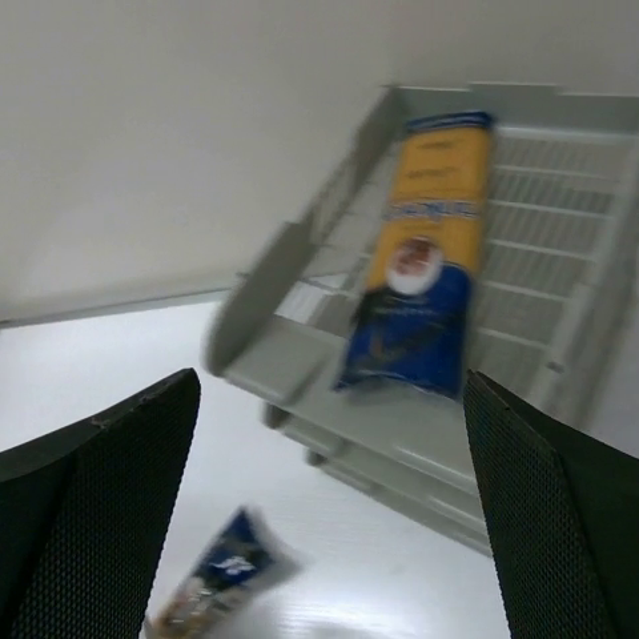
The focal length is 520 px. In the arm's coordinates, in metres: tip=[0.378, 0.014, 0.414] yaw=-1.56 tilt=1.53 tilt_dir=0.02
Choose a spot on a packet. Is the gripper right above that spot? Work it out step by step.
Packet: pixel (408, 338)
Going straight down, the gripper lands at: (497, 605)
Gap right in the image ≈ -0.010 m
Gap up in the image ≈ 0.123 m
Image right, in the arm's axes = (cos(yaw), sin(yaw)) = (cos(-1.56), sin(-1.56)) = (0.011, -1.000)
Image up, in the arm's axes = (-sin(yaw), cos(yaw)) = (1.000, 0.011)
Move = gap right × image right + gap up × image up = -0.010 × (0.011, -1.000) + 0.123 × (1.000, 0.011) = (0.123, 0.011) m
Target = tip + move = (0.378, 0.014) + (0.123, 0.011) = (0.501, 0.025) m
Length of the move = √(0.123² + 0.011²) = 0.123 m
Lined up (within 0.02 m)? 0.123 ≥ 0.02, so no
